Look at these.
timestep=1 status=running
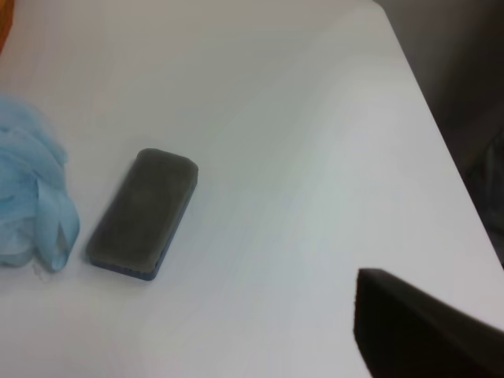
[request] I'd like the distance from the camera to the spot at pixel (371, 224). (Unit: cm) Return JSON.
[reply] {"estimate_cm": 44.6}
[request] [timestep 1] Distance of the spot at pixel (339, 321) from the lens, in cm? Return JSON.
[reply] {"estimate_cm": 38.1}
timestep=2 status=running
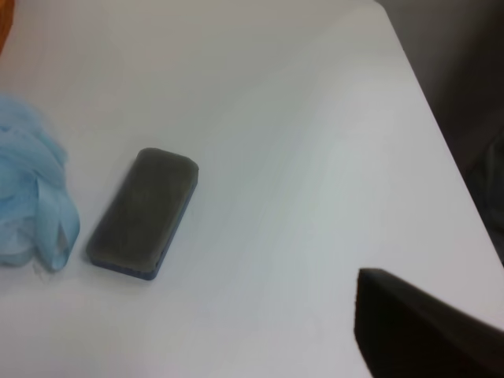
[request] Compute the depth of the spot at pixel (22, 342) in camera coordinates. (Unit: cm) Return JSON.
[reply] {"estimate_cm": 24.5}
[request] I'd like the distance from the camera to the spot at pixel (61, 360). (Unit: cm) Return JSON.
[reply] {"estimate_cm": 24.4}
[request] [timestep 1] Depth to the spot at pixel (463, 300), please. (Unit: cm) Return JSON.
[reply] {"estimate_cm": 40.2}
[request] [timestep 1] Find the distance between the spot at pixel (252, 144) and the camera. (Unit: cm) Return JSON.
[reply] {"estimate_cm": 50.0}
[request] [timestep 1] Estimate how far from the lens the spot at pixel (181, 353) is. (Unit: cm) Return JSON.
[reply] {"estimate_cm": 35.1}
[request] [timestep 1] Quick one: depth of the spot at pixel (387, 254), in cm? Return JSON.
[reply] {"estimate_cm": 42.6}
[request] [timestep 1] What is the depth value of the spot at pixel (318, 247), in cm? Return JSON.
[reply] {"estimate_cm": 42.5}
